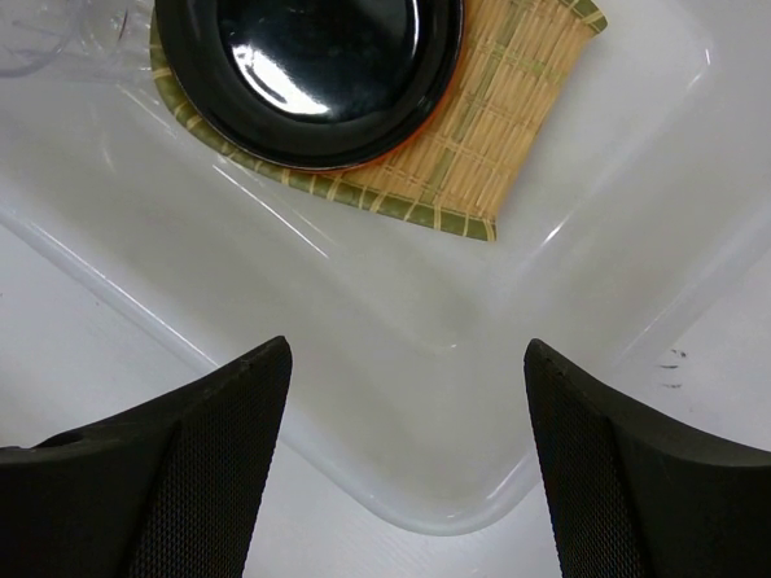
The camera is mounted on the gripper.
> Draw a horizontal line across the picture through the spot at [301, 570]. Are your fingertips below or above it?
Above.
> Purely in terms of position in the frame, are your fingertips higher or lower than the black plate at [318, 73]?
Lower.
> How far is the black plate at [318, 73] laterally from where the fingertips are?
Left 50 mm.
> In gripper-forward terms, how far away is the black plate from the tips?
164 mm.
